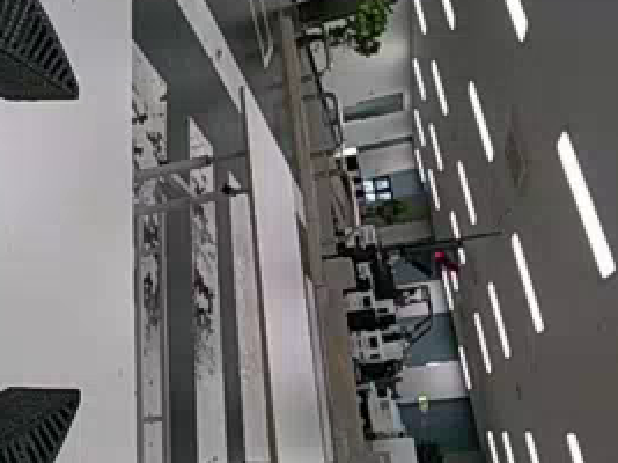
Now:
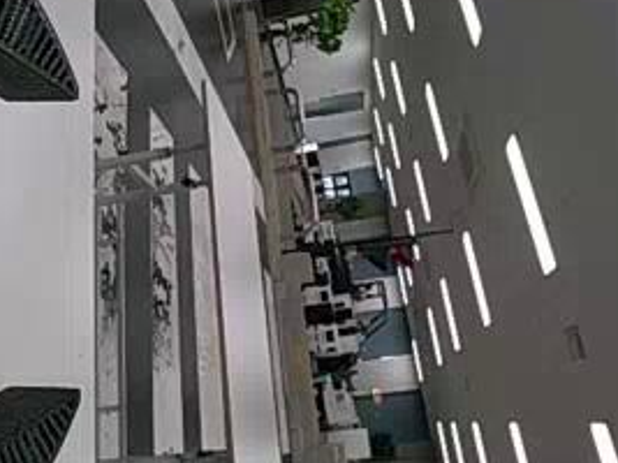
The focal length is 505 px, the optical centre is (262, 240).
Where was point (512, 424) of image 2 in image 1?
[570, 436]
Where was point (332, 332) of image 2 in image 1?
[375, 338]
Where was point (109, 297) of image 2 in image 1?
[152, 306]
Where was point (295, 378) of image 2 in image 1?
[338, 386]
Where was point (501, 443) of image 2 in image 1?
[557, 455]
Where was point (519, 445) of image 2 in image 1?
[578, 458]
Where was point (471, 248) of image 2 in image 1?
[520, 251]
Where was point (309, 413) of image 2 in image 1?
[353, 421]
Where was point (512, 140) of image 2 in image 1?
[564, 138]
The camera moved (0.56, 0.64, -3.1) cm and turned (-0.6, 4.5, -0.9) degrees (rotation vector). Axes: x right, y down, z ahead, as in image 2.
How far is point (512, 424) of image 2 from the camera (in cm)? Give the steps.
Same point in image 1: (570, 436)
Lens distortion: small
Corrected for the turn = (570, 436) rotated by (0.6, -4.5, 0.9) degrees = (514, 426)
Parallax in x = 514 − 512 = 2 px, too small to triangulate
Depth ≈ 604.7 cm
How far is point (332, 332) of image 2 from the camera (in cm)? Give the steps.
Same point in image 1: (375, 338)
Lens distortion: small
Corrected for the turn = (375, 338) rotated by (0.6, -4.5, 0.9) degrees = (332, 333)
Parallax in y = 333 − 332 = 1 px, too small to triangulate
Depth ≈ 947.9 cm
